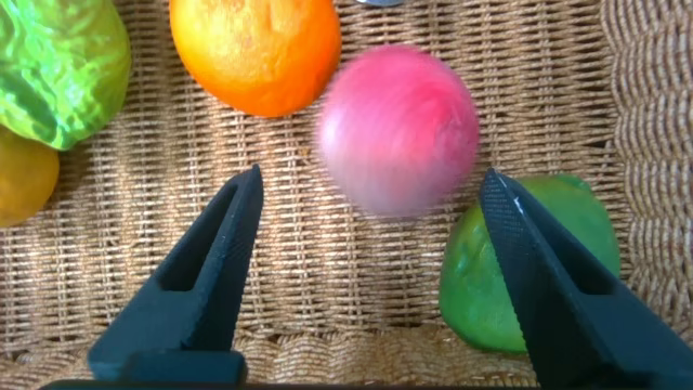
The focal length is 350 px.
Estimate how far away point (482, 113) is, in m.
0.192
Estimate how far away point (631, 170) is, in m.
0.178
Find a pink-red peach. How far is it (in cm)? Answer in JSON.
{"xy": [400, 128], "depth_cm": 13.5}
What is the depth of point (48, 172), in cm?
18.4
